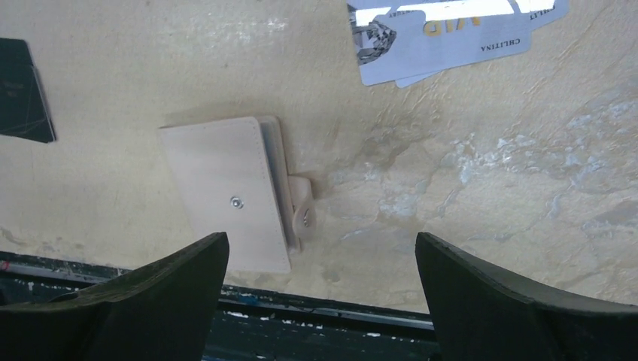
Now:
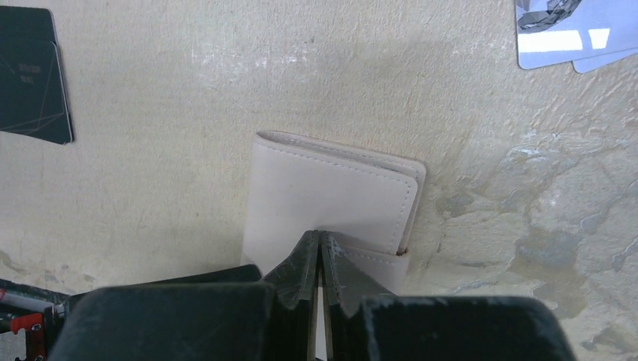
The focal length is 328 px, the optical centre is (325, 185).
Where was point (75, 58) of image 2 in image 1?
[50, 77]
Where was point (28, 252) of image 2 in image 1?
[26, 228]
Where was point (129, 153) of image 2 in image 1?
[102, 148]
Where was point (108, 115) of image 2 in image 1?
[82, 120]
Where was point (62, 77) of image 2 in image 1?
[41, 91]
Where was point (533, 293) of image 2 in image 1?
[393, 235]
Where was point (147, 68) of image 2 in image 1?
[108, 84]
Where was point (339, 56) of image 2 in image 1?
[246, 77]
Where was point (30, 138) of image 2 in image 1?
[19, 139]
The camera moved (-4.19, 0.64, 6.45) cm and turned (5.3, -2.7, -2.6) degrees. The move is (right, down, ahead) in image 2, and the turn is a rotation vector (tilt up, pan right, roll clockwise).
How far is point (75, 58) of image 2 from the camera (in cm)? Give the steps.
Same point in image 1: (50, 77)
Lens distortion: small
Corrected for the turn = (50, 77) rotated by (-5.3, 2.7, 2.6) degrees = (86, 102)
Shift in y = 102 - 58 = 44 px
Pixels from centre = 102 - 185 = -83 px
Depth = (focal length · move down - pixels from centre · move ahead) / shift = (328 · 0.64 - (-83) · 6.45) / 44 = (209.92 - (-535.35)) / 44 = 745.27 / 44 = 16.9 cm
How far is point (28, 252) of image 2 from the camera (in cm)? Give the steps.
Same point in image 1: (26, 228)
Lens distortion: small
Corrected for the turn = (26, 228) rotated by (-5.3, 2.7, 2.6) degrees = (47, 244)
Shift in x = 47 - 28 = 19 px
Pixels from centre = 47 - 325 = -278 px
Depth = (focal length · move right - pixels from centre · move ahead) / shift = (328 · (-4.19) - (-278) · 6.45) / 19 = (-1374.32 - (-1793.1)) / 19 = 418.78 / 19 = 22.0 cm
